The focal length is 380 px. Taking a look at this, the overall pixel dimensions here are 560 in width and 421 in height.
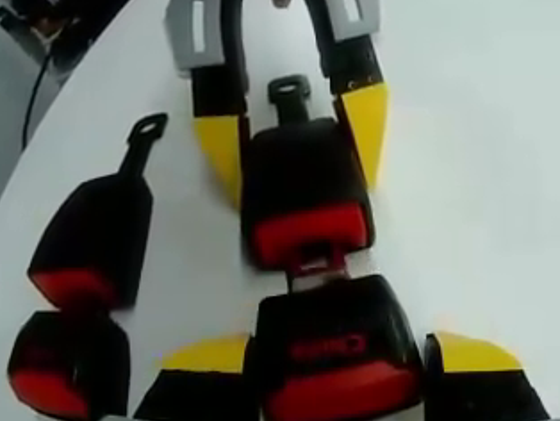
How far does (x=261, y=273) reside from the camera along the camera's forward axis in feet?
0.536

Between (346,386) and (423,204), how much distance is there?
0.331ft

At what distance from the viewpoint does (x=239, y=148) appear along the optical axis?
0.169m

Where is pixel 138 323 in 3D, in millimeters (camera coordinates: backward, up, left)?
(-159, -52, 65)

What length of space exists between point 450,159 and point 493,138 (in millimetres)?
33

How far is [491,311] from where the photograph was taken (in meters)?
0.125

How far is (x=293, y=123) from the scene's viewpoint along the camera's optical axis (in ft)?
0.595

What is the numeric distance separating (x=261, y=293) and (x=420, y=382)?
0.078 m

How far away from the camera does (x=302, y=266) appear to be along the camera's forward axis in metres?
0.148

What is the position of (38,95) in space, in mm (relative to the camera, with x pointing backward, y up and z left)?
(-350, 121, 279)

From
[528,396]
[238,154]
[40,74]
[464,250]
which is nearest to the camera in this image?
[528,396]

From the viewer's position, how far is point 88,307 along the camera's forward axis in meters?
0.152

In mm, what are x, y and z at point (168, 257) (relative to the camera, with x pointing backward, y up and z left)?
(-181, -24, 55)

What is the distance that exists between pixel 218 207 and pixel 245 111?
0.176 ft

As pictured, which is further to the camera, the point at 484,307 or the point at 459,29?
the point at 459,29

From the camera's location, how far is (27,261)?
202 millimetres

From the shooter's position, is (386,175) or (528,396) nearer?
(528,396)

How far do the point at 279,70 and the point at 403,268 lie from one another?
199 millimetres

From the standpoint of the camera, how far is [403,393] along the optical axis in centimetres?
9.6

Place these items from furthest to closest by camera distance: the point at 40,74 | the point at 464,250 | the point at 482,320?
1. the point at 40,74
2. the point at 464,250
3. the point at 482,320

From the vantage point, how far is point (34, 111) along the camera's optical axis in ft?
1.123

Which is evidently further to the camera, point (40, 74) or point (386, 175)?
point (40, 74)

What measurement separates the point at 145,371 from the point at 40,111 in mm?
343
